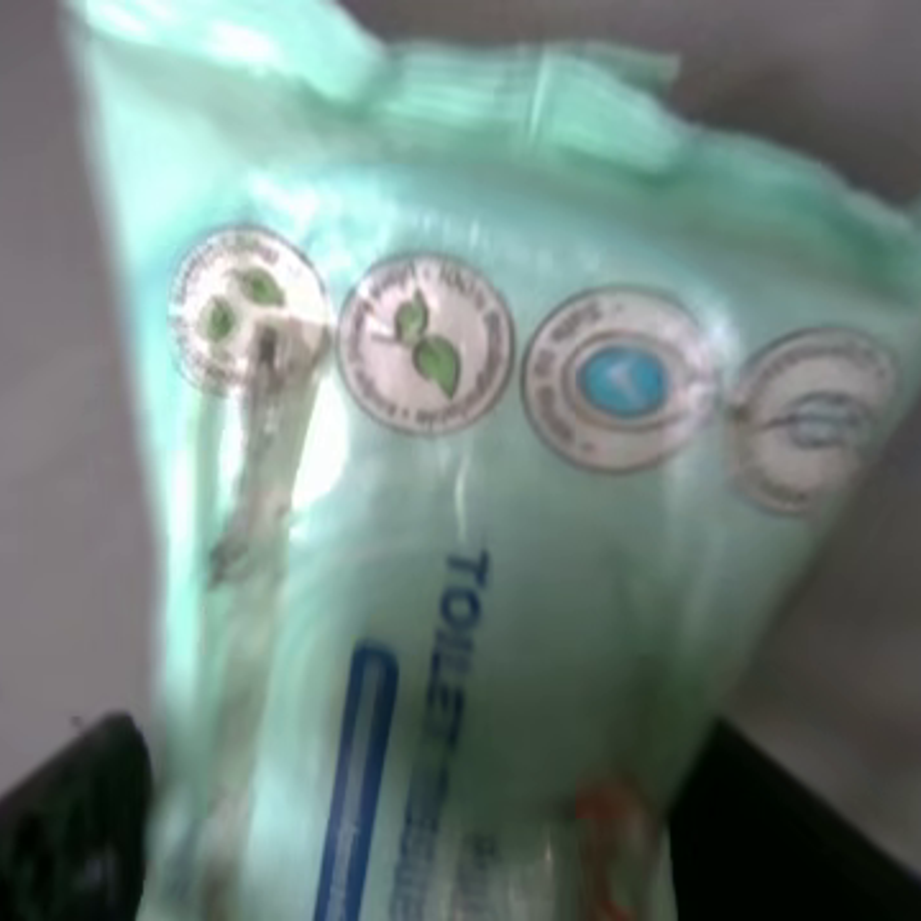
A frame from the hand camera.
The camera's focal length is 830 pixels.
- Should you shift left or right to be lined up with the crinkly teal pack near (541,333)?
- Right.
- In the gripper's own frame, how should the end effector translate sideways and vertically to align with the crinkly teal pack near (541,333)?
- Right 13 millimetres / up 48 millimetres.
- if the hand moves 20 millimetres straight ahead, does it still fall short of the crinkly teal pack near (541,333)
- No.
